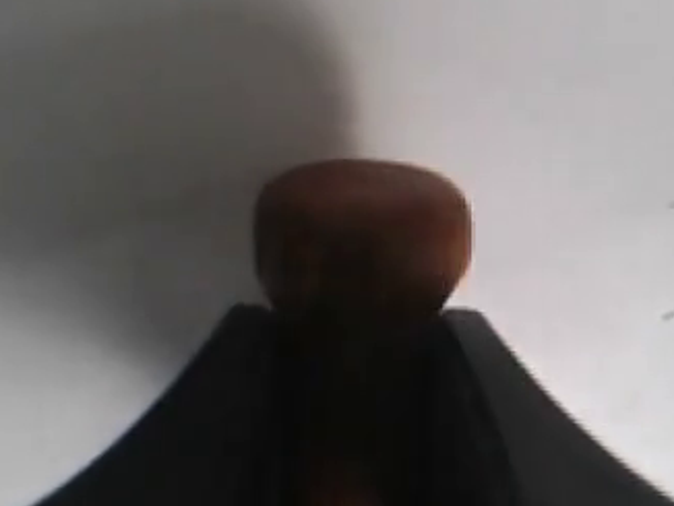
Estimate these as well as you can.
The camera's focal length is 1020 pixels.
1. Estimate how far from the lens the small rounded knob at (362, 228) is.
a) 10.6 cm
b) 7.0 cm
a
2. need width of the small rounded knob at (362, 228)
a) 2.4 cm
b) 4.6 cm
a
